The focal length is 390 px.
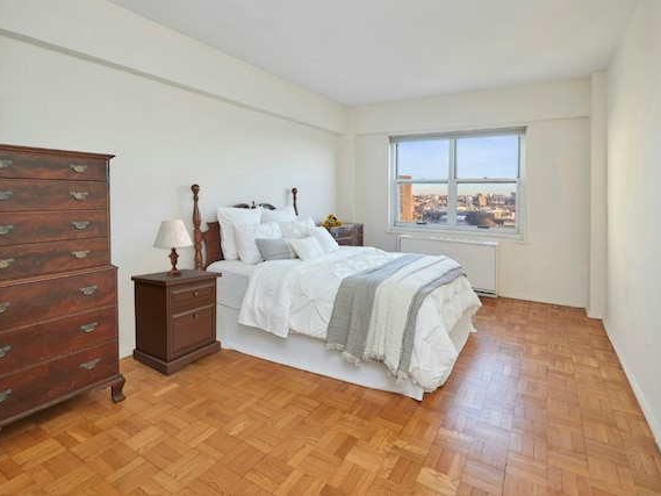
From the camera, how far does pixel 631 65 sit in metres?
2.78

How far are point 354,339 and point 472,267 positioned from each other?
9.42ft

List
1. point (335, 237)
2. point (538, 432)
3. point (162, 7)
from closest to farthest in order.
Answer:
point (538, 432) < point (162, 7) < point (335, 237)

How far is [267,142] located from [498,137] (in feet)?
9.51

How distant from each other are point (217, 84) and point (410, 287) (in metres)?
2.53

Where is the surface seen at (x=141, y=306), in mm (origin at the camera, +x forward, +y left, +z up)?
(2833, 1387, -426)

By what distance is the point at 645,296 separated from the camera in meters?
2.32

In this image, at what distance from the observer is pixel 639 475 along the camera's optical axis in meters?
1.73

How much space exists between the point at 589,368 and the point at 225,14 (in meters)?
3.70

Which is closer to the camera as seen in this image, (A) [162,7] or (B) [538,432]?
(B) [538,432]

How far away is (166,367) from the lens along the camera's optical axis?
2705mm

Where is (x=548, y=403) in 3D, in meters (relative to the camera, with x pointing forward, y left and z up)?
(2.37, -1.33, -0.95)

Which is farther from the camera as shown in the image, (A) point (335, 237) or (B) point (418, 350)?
(A) point (335, 237)

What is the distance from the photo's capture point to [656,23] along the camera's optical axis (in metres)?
2.18

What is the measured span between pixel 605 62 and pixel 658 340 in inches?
116

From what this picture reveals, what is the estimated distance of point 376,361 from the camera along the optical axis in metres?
2.54

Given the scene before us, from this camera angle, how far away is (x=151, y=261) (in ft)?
10.4

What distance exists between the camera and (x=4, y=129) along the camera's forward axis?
231 cm

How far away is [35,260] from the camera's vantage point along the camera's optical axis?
197 centimetres

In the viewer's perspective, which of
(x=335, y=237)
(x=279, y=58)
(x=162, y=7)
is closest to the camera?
(x=162, y=7)

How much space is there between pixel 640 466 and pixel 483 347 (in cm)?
148

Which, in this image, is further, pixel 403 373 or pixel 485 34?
pixel 485 34

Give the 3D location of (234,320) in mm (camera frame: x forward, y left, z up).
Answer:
(3250, 810, -604)
